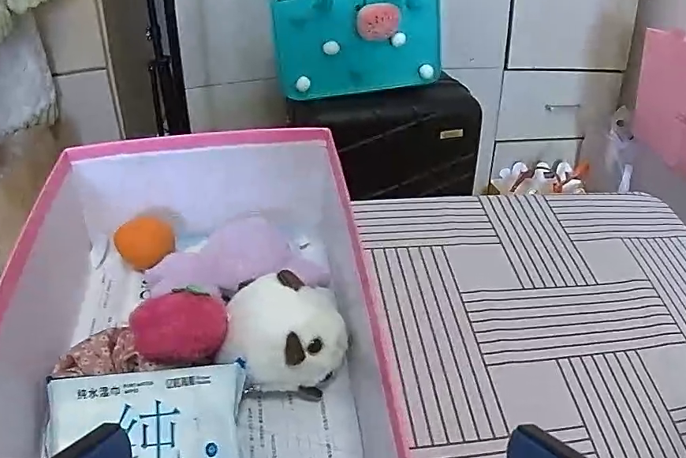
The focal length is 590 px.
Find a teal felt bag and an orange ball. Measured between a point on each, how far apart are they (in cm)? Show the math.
Teal felt bag: pixel (364, 28), depth ≈ 90.9 cm
Orange ball: pixel (145, 238), depth ≈ 42.0 cm
Offset in the image plane ≈ 44.8 cm
Depth offset = 90.9 − 42.0 = 48.9 cm
Total distance = √(offset in the image plane² + depth offset²) = √(44.8² + 48.9²) = 66.3 cm
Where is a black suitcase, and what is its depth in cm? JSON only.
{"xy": [408, 142], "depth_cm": 102.9}
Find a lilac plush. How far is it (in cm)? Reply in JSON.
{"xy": [246, 249], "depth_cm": 39.5}
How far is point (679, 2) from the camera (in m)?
0.967
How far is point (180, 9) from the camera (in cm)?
101.5
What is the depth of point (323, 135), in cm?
41.9
